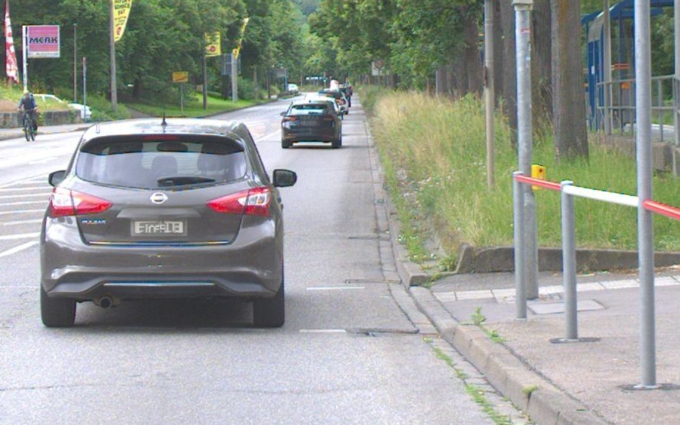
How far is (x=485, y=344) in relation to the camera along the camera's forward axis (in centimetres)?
1683

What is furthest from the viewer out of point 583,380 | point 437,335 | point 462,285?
point 462,285

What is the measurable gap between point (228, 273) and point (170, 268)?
390mm

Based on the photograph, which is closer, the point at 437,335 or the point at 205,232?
the point at 205,232

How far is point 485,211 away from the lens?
24.0 m

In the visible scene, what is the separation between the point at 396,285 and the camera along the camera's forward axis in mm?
23723

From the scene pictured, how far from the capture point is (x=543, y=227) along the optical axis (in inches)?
790

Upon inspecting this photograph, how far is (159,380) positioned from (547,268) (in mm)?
4017

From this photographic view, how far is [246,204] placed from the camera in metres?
17.5

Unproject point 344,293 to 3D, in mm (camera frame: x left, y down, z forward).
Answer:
(-39, 701, 22523)

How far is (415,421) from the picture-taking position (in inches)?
529

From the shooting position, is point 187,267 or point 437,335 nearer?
point 187,267

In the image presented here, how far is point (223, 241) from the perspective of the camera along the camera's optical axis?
17409mm

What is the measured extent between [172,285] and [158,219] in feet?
1.51

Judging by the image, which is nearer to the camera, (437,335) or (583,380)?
(583,380)

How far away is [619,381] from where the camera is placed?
1401cm

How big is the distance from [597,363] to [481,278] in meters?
7.37

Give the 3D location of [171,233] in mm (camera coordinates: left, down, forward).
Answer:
(1149, 139, 17374)

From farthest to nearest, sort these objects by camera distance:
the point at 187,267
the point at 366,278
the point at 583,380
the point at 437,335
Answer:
the point at 366,278
the point at 437,335
the point at 187,267
the point at 583,380

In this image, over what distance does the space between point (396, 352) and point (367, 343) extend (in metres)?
0.74

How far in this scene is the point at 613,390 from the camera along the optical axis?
13.6 m

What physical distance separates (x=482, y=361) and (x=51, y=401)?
351cm

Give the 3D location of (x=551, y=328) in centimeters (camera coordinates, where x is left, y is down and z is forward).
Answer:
(-143, 78, 1741)
